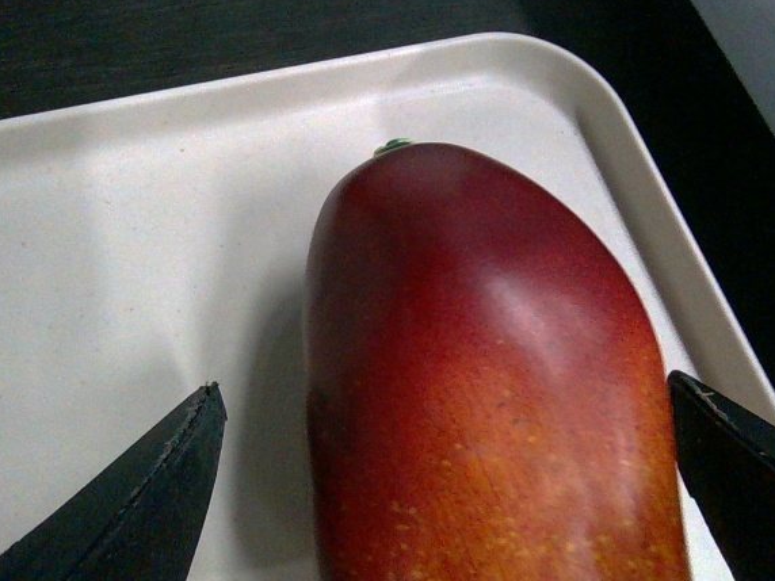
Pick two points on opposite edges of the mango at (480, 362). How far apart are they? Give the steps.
Actual size ≈ 5.4 cm
Edge pixels: (309, 362), (661, 362)
Size in the image = 661 − 309 = 352 px
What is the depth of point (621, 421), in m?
0.073
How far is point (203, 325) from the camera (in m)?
0.130
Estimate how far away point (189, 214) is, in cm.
14.0
